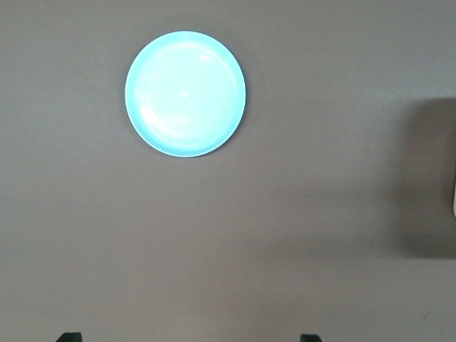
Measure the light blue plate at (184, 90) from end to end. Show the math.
Physical size ≈ 18.5 cm
Opposite edges: (185, 31), (185, 156)
Size in pixels = 156 - 31 = 125 px
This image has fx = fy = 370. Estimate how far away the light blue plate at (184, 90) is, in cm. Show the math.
Distance from the camera = focal length * physical size / size in pixels = 370 * 18.5 / 125 = 54.8 cm
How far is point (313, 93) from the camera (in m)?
0.571
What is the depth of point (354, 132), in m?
0.580
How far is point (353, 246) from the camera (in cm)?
61.4
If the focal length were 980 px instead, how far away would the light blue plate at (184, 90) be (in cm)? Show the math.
Distance from the camera = focal length * physical size / size in pixels = 980 * 18.5 / 125 = 145.0 cm
